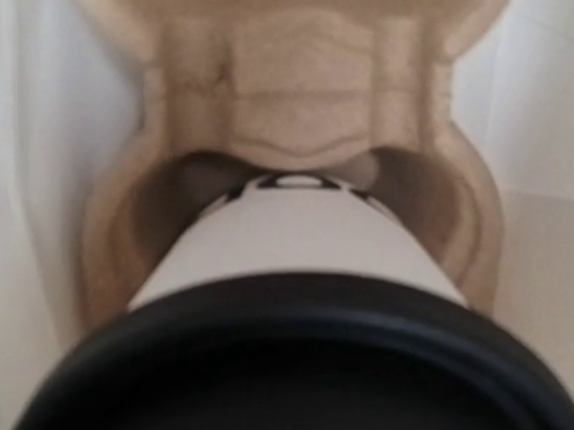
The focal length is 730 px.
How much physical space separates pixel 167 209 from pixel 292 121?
0.040m

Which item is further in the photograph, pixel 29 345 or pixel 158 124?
pixel 29 345

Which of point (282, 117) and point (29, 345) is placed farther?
point (29, 345)

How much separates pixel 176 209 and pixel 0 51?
0.065 metres

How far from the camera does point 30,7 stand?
0.616 ft

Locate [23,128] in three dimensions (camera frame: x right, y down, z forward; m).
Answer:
(-0.073, -0.024, 0.196)

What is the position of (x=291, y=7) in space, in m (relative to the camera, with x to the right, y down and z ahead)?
(0.001, -0.050, 0.172)

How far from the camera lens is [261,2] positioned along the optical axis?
17.4 cm

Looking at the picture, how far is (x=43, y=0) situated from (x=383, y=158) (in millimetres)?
100

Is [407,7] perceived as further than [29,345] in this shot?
No

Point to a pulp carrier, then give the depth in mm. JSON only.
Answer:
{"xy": [292, 88], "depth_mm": 178}

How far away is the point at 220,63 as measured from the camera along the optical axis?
17.8 centimetres

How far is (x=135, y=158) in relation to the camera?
185 millimetres

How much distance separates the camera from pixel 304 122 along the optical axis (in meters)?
0.181

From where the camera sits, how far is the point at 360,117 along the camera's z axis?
7.10 inches

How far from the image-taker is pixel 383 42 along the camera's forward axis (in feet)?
0.573

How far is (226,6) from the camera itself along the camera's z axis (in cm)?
17.6

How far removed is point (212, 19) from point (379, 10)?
41 mm

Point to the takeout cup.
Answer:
(292, 249)
